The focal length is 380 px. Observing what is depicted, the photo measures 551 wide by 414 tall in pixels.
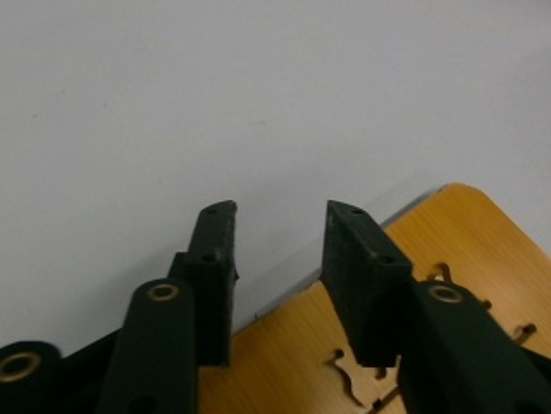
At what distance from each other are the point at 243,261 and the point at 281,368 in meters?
0.043

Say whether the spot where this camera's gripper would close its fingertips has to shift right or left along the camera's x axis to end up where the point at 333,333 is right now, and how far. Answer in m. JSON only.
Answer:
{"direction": "right", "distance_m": 0.019}

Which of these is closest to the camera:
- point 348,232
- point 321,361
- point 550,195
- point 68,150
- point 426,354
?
point 426,354

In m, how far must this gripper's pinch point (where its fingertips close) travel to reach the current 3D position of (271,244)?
0.041

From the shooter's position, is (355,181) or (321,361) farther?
(355,181)

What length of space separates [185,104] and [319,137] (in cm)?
6.7

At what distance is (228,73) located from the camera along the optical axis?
0.630 feet

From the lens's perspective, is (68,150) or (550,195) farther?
(550,195)

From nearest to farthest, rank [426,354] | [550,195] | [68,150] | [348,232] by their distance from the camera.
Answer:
1. [426,354]
2. [348,232]
3. [68,150]
4. [550,195]

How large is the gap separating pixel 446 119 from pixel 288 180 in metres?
0.093

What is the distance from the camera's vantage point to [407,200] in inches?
6.80

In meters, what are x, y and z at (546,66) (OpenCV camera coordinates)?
(0.156, -0.081, 0.226)

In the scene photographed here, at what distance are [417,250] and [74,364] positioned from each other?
126mm

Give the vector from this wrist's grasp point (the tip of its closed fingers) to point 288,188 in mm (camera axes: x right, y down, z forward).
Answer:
(4, -16, 53)

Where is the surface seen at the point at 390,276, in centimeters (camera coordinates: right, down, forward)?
(2.3, 1.4, 7.7)

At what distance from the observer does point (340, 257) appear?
3.73 inches

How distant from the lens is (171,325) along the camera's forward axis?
6.2 cm

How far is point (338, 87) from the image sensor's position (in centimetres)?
19.7

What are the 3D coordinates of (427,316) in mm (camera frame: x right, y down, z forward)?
(27, 19, 68)

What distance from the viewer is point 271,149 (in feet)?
0.574

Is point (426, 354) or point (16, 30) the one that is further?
point (16, 30)

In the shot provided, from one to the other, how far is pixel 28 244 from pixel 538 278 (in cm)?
20.0

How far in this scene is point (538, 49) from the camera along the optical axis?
9.12 inches

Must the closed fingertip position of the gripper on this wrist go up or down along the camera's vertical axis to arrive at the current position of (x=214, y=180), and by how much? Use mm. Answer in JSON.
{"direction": "up", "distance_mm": 19}

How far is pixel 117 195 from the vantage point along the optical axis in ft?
0.505

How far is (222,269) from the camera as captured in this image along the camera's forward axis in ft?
0.253

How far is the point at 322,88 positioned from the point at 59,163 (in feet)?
0.433
